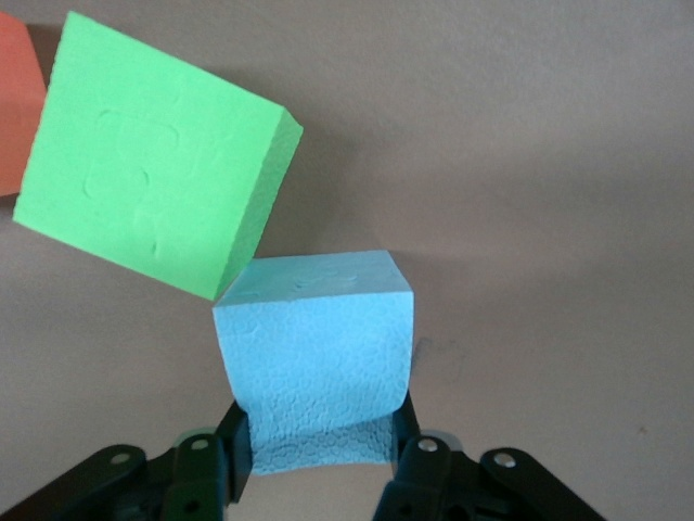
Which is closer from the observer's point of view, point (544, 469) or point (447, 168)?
point (544, 469)

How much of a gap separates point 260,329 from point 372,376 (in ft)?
0.12

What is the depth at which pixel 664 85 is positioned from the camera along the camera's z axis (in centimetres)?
16.8

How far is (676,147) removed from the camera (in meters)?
0.17

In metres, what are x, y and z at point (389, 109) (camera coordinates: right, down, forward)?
(0.016, -0.063, 0.169)

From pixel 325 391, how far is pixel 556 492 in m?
0.07

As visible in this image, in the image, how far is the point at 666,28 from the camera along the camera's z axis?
0.16 metres

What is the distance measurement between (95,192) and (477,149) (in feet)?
0.46

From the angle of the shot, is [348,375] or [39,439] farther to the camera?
[39,439]

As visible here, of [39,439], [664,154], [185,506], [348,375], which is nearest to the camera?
[185,506]

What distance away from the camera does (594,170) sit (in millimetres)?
176

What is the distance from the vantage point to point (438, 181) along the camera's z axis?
176 mm

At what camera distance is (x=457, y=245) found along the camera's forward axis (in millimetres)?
183

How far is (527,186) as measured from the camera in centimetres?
17.7

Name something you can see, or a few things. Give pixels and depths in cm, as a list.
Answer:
- light blue block (315, 338): 12.9 cm
- green block (152, 151): 11.3 cm

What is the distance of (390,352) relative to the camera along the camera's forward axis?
0.13 meters

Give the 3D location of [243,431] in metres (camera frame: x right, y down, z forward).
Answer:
(-0.034, 0.052, 0.132)

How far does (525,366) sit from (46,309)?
22.1cm
